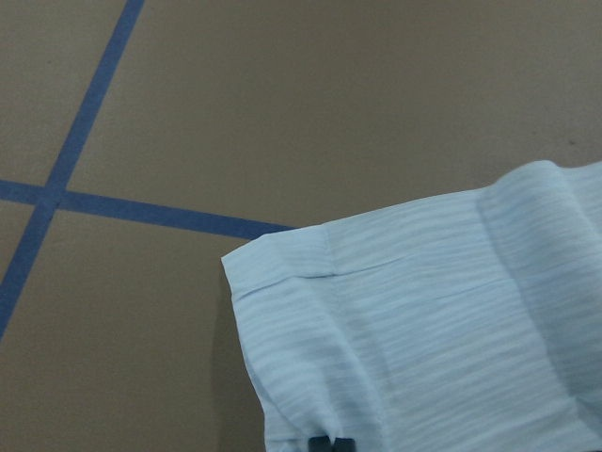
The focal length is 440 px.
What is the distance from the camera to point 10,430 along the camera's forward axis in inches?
6.45

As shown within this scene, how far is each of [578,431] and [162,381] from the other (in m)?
0.164

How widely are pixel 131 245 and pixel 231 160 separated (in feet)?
0.201

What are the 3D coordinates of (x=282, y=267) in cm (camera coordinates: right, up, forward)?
(-0.8, -1.7, 18.7)

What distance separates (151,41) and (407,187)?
0.525ft

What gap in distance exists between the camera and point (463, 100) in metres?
0.236

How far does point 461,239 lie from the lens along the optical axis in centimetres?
20.0

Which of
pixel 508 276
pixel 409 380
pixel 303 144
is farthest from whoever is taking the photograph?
pixel 303 144

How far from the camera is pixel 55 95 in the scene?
223 mm

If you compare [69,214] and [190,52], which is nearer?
[69,214]

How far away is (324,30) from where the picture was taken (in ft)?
0.823

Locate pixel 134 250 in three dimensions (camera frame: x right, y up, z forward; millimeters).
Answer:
(-74, -10, 193)

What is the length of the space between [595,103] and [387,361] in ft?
0.621

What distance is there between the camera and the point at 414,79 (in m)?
0.240

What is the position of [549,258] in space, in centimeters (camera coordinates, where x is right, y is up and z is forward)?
(10.7, -1.3, 18.8)

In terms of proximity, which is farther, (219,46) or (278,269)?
(219,46)

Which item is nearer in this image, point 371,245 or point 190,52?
point 371,245

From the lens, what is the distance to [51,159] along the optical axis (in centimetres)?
20.8

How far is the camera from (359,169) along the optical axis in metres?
0.215

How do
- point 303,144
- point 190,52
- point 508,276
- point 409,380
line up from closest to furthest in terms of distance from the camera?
point 409,380
point 508,276
point 303,144
point 190,52

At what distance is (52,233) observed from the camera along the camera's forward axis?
0.638ft

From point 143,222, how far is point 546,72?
23.3 cm
